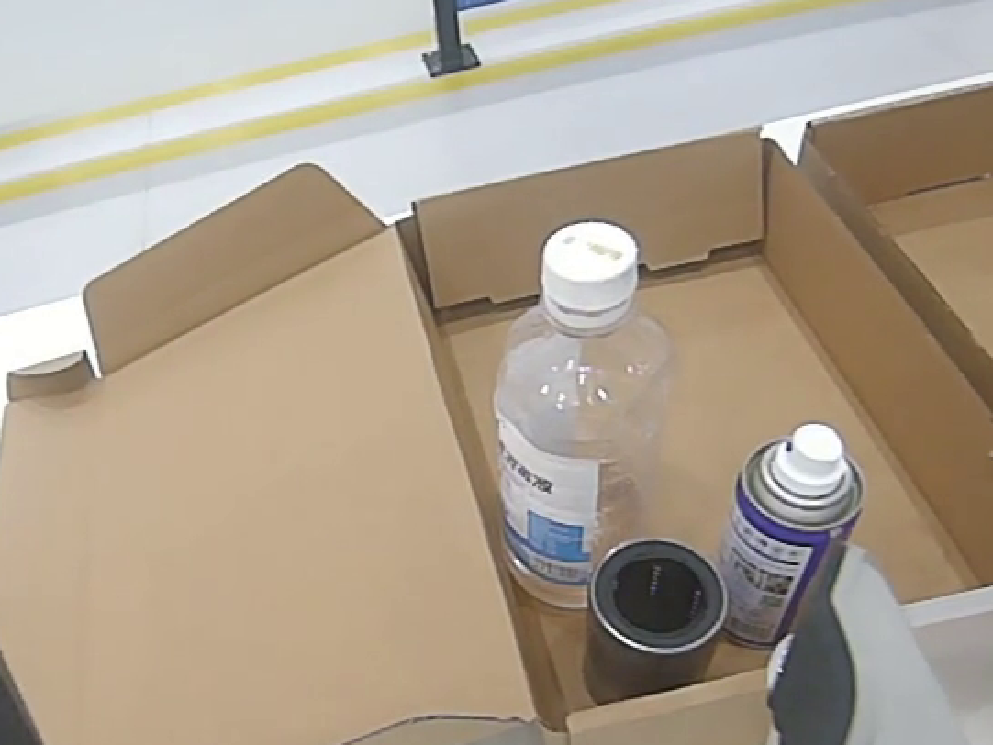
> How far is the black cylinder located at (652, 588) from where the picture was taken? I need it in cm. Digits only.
34.2
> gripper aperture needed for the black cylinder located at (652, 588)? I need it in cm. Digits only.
4.7
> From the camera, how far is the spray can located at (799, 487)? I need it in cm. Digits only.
30.8
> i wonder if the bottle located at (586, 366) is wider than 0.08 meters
No.
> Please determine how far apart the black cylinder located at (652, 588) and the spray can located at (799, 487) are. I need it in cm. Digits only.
6.6
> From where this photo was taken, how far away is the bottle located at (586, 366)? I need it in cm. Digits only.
29.7
